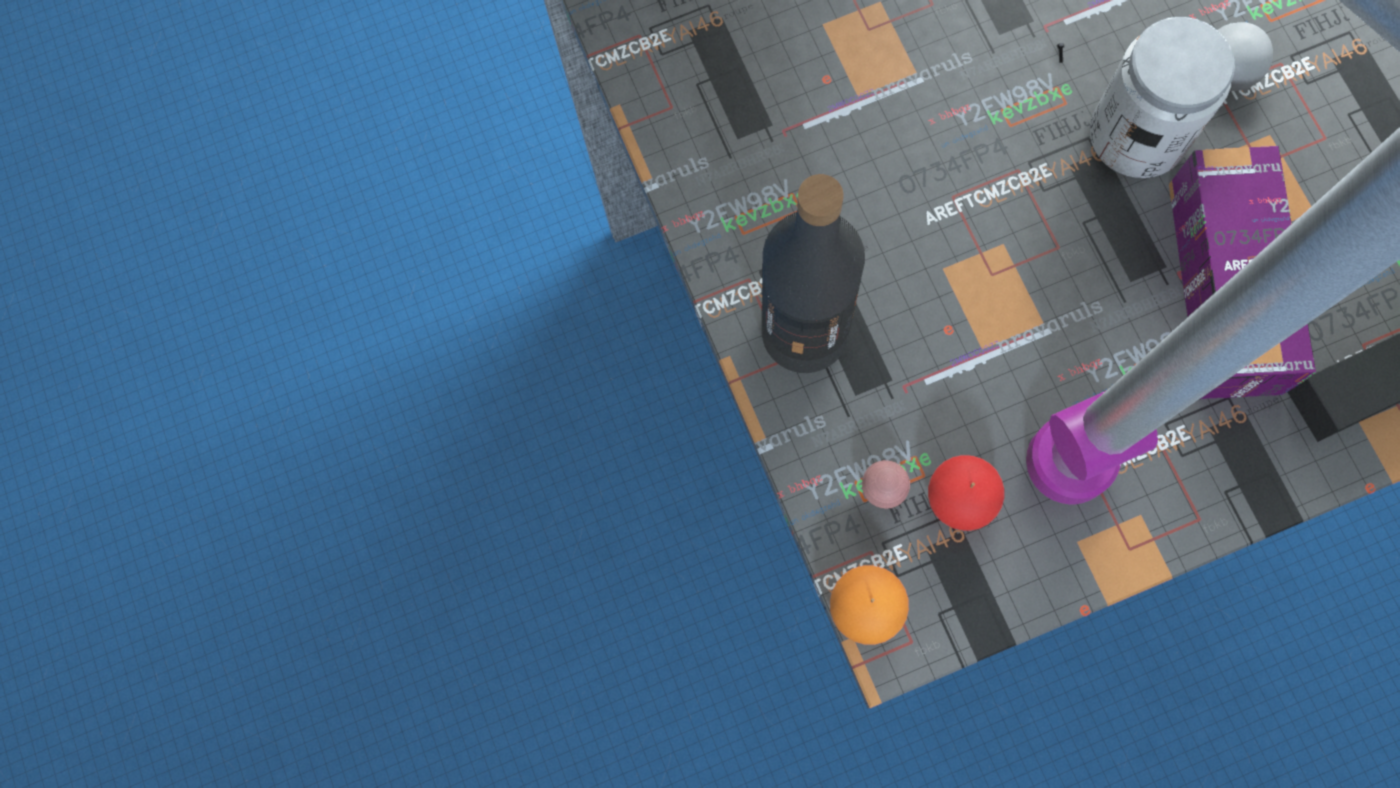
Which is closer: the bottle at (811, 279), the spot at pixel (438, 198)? the bottle at (811, 279)
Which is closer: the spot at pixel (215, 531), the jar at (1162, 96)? the jar at (1162, 96)
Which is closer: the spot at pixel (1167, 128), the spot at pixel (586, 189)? the spot at pixel (1167, 128)
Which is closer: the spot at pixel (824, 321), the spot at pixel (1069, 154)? the spot at pixel (824, 321)
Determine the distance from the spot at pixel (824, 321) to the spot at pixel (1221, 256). 0.345 m
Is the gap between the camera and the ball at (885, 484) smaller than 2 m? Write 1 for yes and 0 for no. 1
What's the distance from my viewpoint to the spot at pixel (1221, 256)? 1.091 m
